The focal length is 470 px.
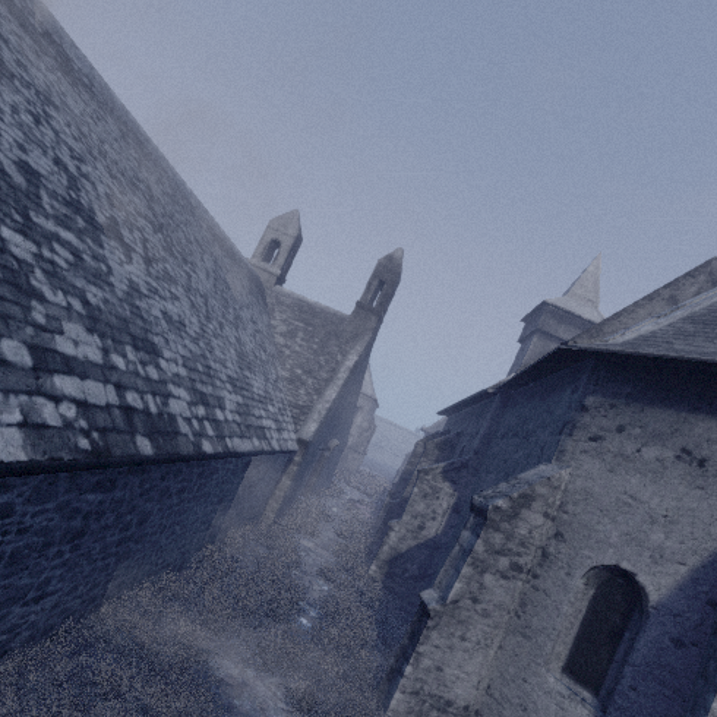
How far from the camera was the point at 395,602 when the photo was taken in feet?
44.9

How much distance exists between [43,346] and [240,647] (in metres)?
5.87

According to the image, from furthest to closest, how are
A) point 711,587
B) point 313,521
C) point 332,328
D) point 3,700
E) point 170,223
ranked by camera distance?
point 332,328 → point 313,521 → point 170,223 → point 711,587 → point 3,700

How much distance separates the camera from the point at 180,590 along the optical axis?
26.5 feet

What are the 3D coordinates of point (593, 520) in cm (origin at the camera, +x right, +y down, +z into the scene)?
(375, 261, 747)

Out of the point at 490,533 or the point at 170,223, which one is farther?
the point at 170,223

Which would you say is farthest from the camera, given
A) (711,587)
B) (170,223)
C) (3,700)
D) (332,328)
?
(332,328)

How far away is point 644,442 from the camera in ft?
24.4

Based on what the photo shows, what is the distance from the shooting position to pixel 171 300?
9163mm

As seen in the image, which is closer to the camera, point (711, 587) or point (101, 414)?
point (101, 414)

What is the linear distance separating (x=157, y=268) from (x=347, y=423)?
58.3 ft

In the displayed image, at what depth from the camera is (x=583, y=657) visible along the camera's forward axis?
22.2 ft

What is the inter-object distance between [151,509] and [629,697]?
7.20 metres

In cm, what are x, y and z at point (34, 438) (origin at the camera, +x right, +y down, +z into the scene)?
(-287, 71, 402)

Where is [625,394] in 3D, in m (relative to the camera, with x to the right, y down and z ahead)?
(4.50, 0.63, 8.02)

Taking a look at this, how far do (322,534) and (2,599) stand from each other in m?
14.1

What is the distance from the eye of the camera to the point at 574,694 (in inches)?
258

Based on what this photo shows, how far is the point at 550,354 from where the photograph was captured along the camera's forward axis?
921cm

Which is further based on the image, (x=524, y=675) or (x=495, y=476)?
(x=495, y=476)

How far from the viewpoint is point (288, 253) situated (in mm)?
23971

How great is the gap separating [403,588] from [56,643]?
10268 mm

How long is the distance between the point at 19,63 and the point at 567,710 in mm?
12744

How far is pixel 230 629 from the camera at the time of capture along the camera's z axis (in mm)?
7797
